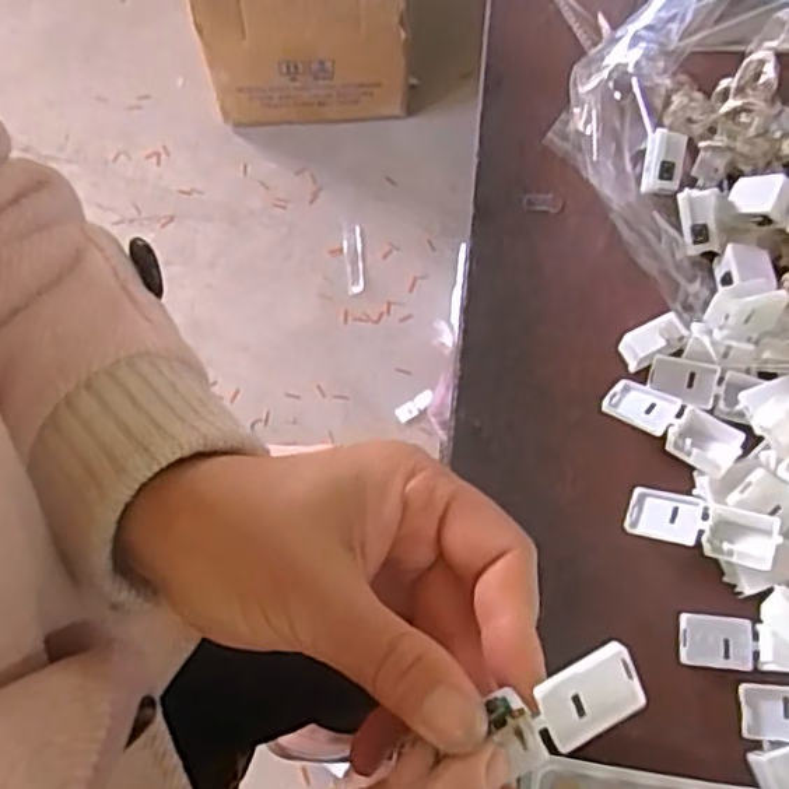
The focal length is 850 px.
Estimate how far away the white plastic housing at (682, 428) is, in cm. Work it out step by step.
Edges: (608, 393), (736, 460)
True size: about 5.9 cm
Size in the image = sqrt((736 - 608)^2 + (460 - 393)^2) = 144 px
Distance = focal length * true size / size in the image = 850 * 5.9 / 144 = 34.8 cm
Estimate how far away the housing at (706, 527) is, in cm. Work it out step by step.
Edges: (627, 508), (780, 545)
True size: about 6.2 cm
Size in the image = sqrt((780 - 627)^2 + (545 - 508)^2) = 157 px
Distance = focal length * true size / size in the image = 850 * 6.2 / 157 = 33.6 cm
